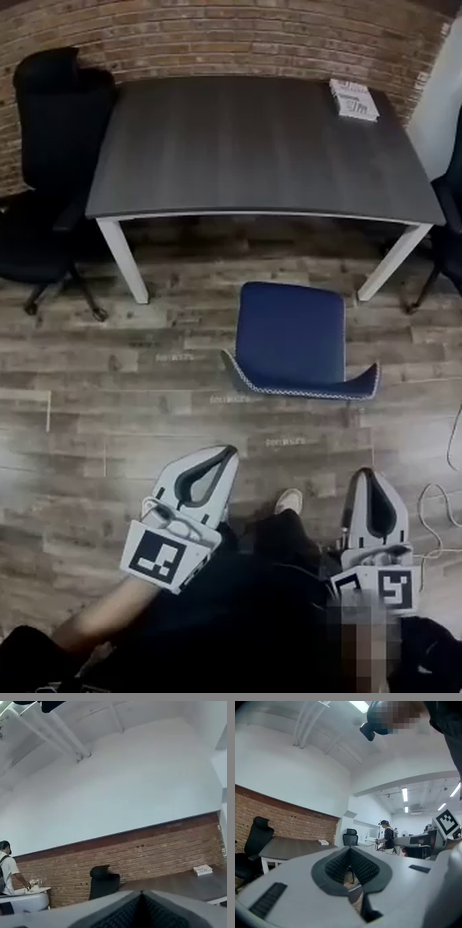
The distance from the camera to the surface at (46,801) is 7 feet.
Relative to the camera, the surface at (208,806) sits at a depth of 4 feet.
As the crow flies, the desk near (192,886) to the surface at (208,806) is 3 feet.
The direct distance between the surface at (46,801) and the surface at (33,783) works out to 2 feet.
The distance between the lens and the desk near (192,886) is 3 feet.
Of the surface at (170,718) and the surface at (33,783), the camera is farther from the surface at (33,783).
Seen from the camera, the surface at (173,834) lies at a depth of 5 feet.
The z-distance from the camera to the surface at (51,833) is 7 feet.
